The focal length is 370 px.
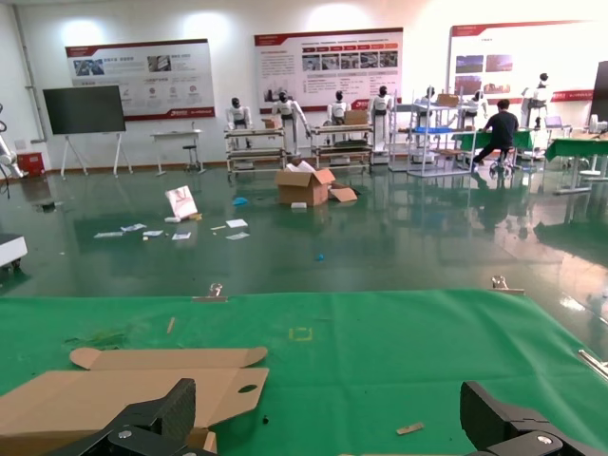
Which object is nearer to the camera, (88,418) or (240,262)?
(88,418)

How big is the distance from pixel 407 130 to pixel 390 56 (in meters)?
1.478

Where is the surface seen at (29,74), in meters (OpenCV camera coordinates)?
(-4.875, -2.751, 6.495)

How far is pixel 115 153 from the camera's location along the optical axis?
7.026m

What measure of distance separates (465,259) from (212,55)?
5941 millimetres

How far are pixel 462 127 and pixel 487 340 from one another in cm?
648.1

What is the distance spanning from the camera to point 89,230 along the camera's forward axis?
381.8 cm

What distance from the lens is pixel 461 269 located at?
2881mm

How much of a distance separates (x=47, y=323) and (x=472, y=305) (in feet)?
2.611

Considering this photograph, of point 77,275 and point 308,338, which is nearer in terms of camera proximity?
point 308,338

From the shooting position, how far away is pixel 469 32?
6469 millimetres

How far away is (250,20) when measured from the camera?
6681 millimetres

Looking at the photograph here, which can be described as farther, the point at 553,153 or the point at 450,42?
the point at 450,42

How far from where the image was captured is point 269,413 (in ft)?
1.517

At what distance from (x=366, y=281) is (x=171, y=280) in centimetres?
141.4

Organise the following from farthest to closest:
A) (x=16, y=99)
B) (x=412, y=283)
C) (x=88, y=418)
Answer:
1. (x=16, y=99)
2. (x=412, y=283)
3. (x=88, y=418)

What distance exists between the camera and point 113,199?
16.791 ft

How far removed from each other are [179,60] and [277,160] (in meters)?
2.548

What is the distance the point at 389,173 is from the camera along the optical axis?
658.8 centimetres

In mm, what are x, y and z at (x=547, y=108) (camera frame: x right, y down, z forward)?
(4255, -2142, 6485)

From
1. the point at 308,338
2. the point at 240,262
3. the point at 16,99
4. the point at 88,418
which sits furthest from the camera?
the point at 16,99

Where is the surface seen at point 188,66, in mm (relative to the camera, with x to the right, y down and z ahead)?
(-2165, -3030, 6817)

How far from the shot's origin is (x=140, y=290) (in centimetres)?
256.0
